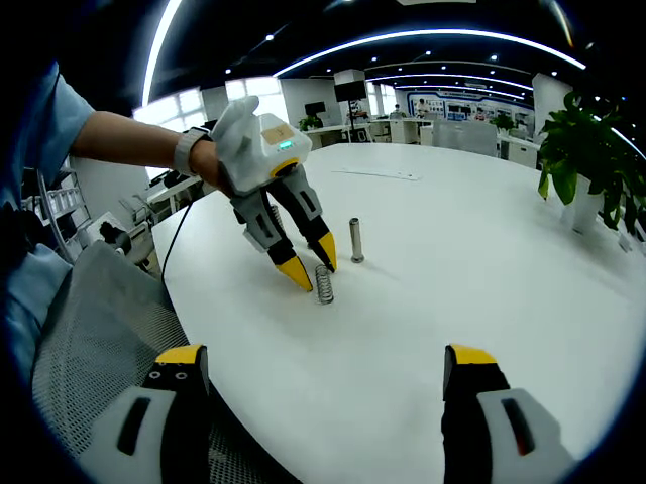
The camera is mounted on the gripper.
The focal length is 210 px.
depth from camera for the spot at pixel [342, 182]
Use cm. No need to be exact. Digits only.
57
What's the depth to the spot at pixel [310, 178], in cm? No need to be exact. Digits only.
65
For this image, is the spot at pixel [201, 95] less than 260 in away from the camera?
Yes.
